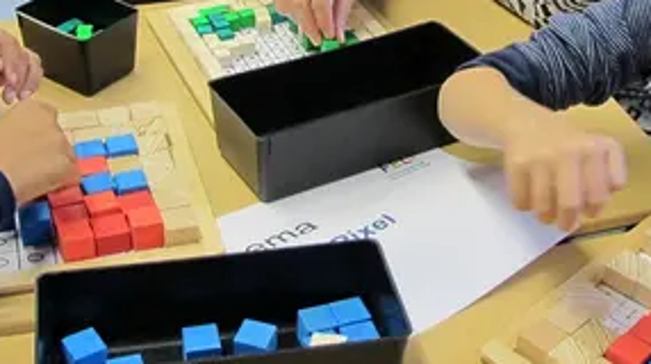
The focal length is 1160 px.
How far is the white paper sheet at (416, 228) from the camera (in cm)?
105.3
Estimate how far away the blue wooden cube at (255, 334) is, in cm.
85.7
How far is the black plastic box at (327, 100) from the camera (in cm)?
114.9
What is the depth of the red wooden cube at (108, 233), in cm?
100.6
